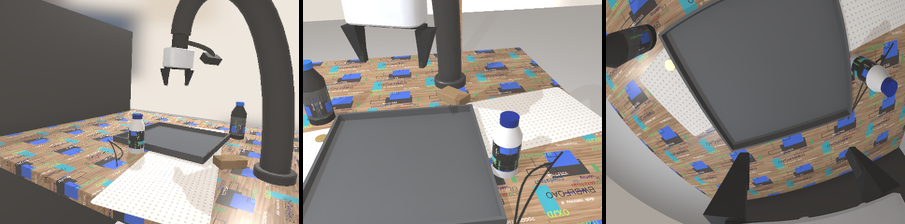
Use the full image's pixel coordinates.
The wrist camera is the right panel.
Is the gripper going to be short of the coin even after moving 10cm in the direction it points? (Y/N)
Y

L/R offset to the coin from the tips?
20.6cm left

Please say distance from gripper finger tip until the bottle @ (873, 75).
19.4cm

